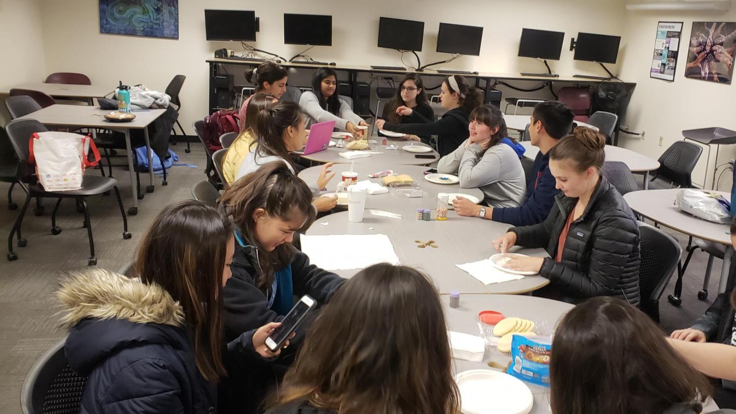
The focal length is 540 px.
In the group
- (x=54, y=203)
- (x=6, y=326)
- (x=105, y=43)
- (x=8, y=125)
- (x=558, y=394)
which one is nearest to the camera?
(x=558, y=394)

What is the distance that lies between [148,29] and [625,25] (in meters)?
7.20

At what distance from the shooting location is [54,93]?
19.8 ft

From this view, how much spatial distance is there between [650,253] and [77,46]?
761cm

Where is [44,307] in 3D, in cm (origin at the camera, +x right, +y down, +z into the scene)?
(-192, 60, 318)

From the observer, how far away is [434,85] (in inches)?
333

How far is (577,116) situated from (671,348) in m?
7.66

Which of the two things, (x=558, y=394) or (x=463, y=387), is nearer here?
(x=558, y=394)

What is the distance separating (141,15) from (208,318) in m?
7.20

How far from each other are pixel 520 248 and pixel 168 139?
4.35m

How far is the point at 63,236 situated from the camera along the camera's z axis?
165 inches

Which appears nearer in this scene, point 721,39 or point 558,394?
point 558,394

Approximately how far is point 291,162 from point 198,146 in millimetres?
5066

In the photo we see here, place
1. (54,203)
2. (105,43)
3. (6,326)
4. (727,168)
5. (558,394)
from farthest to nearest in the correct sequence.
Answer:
1. (105,43)
2. (727,168)
3. (54,203)
4. (6,326)
5. (558,394)

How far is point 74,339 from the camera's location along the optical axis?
1.14m

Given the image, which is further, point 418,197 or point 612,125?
point 612,125

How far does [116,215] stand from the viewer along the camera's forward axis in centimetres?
475

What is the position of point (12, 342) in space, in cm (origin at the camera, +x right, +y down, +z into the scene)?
(-187, 71, 282)

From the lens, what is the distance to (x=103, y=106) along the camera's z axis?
5215 millimetres

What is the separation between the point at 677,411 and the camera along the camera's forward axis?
3.30ft

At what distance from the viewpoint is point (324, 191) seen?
318 centimetres

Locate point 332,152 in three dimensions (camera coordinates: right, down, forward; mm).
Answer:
(-279, -424, 4195)

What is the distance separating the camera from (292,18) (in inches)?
297
